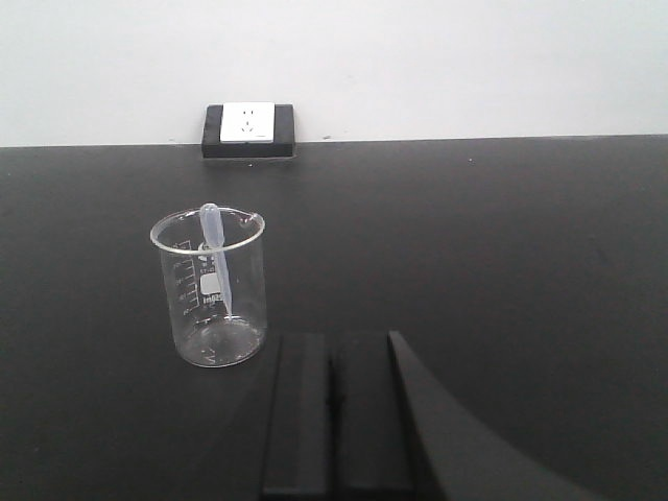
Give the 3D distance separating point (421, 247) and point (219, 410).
~27.5 centimetres
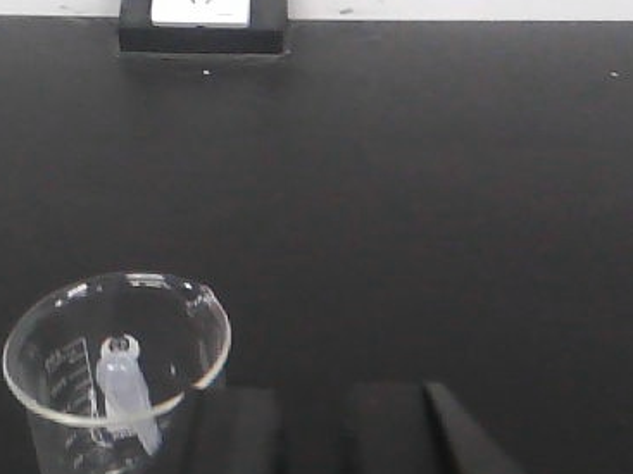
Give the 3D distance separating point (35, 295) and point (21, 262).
~3.4 centimetres
